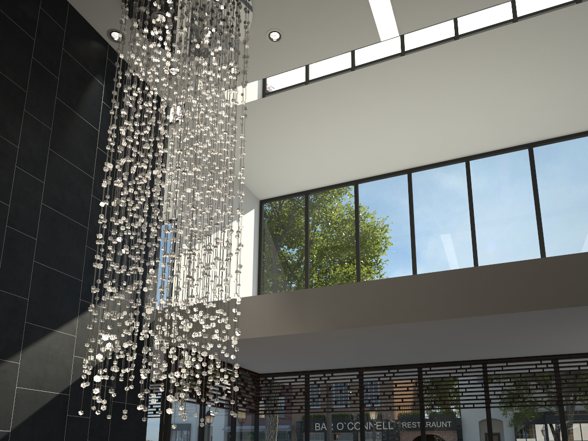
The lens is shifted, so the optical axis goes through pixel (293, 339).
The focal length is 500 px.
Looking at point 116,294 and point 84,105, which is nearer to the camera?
point 116,294

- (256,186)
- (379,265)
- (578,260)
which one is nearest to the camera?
(578,260)

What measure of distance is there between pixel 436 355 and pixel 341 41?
389cm

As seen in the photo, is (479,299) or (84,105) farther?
(84,105)

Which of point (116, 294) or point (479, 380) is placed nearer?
point (116, 294)

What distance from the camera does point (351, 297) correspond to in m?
5.24

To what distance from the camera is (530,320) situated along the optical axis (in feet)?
15.8

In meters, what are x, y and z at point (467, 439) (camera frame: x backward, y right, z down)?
(-6.66, 2.33, 1.35)

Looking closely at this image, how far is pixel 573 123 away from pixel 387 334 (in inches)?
166

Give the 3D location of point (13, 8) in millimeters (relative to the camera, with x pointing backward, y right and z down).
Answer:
(-4374, -2478, -2925)

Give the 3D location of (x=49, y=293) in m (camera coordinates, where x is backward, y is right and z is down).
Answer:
(-4.48, -2.21, -0.41)

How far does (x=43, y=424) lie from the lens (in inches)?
169

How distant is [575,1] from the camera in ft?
16.2

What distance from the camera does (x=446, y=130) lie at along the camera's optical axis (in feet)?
22.7

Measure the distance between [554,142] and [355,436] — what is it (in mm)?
5082

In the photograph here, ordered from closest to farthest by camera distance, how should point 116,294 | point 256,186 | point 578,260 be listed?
point 116,294, point 578,260, point 256,186

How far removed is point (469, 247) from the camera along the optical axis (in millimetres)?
7204

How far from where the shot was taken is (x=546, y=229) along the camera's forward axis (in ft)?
22.4

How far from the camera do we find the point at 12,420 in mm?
4031

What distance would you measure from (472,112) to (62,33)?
494 cm

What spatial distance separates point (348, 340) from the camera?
568 centimetres

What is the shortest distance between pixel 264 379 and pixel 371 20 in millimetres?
5016

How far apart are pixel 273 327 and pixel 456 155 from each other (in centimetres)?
425
